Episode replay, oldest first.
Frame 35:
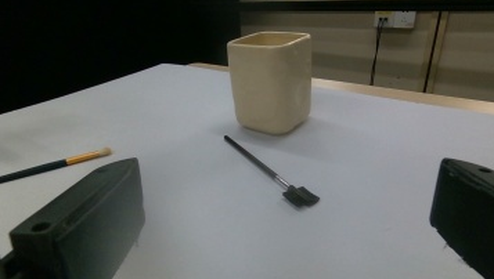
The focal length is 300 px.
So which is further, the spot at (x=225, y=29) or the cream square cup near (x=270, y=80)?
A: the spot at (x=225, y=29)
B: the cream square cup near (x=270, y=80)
A
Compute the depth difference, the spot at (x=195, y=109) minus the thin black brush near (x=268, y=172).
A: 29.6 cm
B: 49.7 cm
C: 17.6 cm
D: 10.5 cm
C
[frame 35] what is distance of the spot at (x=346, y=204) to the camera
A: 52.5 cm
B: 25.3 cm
B
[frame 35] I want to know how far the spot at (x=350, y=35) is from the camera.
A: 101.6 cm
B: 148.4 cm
B
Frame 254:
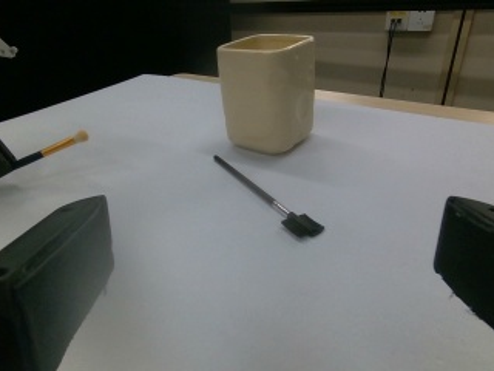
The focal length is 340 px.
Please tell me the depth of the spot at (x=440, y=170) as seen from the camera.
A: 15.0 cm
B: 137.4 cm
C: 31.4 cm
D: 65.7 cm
C
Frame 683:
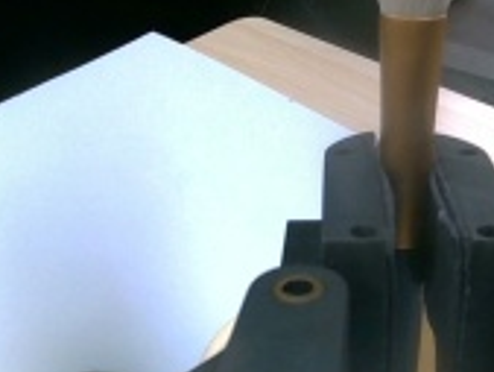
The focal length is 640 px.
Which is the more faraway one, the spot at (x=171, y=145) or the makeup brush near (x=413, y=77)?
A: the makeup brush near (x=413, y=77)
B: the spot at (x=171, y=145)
B
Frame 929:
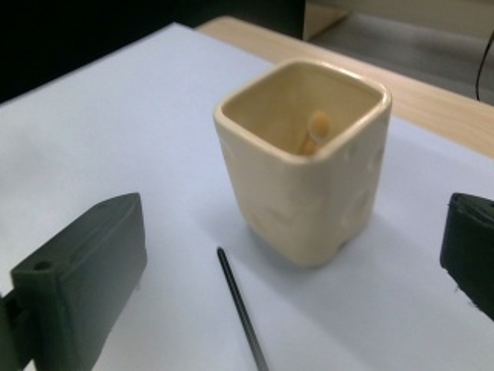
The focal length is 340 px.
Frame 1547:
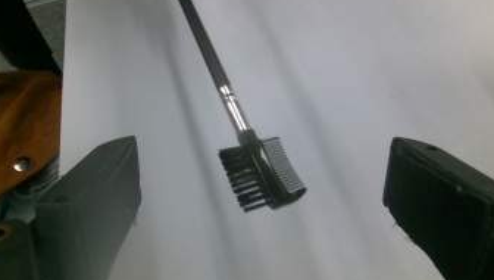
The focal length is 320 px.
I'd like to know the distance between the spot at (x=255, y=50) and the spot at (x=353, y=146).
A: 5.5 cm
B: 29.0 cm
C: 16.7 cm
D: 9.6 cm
D
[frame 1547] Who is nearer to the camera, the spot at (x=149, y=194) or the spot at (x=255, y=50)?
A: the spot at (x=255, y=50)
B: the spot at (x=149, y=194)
B
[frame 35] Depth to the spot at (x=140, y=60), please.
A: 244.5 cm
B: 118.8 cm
B
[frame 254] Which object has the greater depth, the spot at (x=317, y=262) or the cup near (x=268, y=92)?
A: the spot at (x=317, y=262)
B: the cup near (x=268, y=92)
B
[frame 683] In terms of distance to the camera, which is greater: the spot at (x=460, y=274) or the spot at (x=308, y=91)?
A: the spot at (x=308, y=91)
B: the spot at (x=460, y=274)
A
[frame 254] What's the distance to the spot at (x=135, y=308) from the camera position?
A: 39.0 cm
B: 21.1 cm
B
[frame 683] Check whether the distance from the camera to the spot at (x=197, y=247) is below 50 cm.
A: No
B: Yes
B
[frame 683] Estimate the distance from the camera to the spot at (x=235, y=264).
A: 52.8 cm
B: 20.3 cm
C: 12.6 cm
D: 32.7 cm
D
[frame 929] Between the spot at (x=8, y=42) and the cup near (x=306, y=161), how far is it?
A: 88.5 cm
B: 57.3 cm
A
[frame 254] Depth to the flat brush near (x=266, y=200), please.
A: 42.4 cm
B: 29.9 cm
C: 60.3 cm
B
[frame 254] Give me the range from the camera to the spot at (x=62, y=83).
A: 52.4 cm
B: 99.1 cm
B
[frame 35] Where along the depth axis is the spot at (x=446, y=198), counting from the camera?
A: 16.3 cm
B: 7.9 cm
B
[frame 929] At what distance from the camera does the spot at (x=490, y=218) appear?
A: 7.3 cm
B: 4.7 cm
A
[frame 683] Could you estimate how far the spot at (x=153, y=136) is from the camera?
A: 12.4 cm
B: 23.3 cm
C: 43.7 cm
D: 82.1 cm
C
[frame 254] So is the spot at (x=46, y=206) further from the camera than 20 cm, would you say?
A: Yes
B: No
A
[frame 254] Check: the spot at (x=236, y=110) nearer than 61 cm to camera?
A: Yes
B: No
A
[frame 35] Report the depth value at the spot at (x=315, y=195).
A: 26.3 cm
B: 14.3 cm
A
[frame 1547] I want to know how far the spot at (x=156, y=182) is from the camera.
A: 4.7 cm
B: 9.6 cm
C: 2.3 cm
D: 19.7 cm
D
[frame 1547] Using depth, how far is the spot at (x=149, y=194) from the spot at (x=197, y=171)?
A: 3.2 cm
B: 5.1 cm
A
